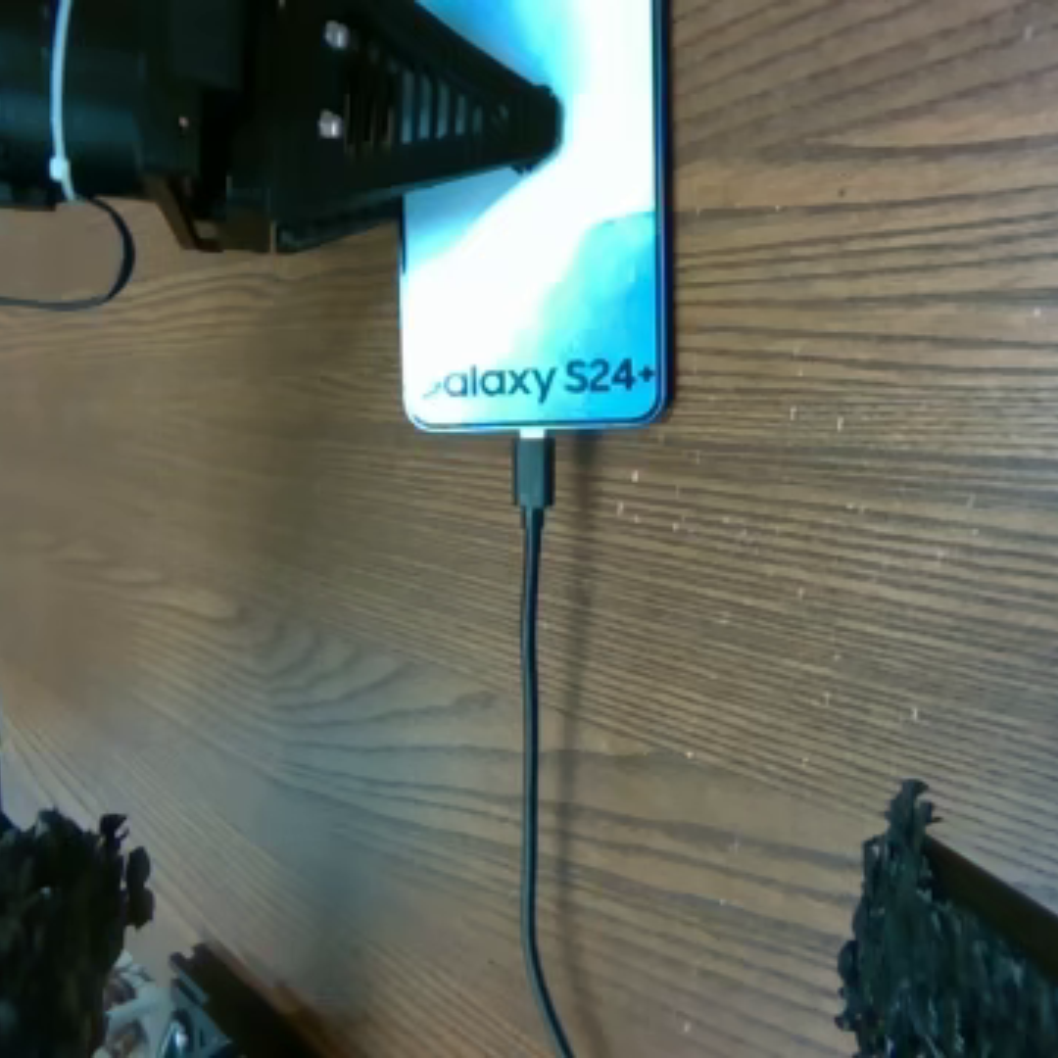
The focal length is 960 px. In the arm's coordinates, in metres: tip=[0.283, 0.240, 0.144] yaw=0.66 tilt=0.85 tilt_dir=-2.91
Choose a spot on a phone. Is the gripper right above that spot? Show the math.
Phone: pixel (539, 254)
Going straight down, the gripper lands at: (1030, 639)
Error right in the picture ~ -0.127 m
Error up in the picture ~ 0.092 m
Picture right, in the arm's axes = (cos(yaw), sin(yaw)) = (cos(0.66), sin(0.66)) = (0.790, 0.613)
Picture up, in the arm's axes = (-sin(yaw), cos(yaw)) = (-0.613, 0.790)
Move = error right * picture right + error up * picture up = -0.127 * (0.790, 0.613) + 0.092 * (-0.613, 0.790) = (-0.157, -0.005) m
New position = tip + move = (0.283, 0.240) + (-0.157, -0.005) = (0.126, 0.235) m
Distance to move = sqrt((-0.157)**2 + (-0.005)**2) = 0.157 m
Lined up (within 0.02 m)? 0.157 >= 0.02, so no
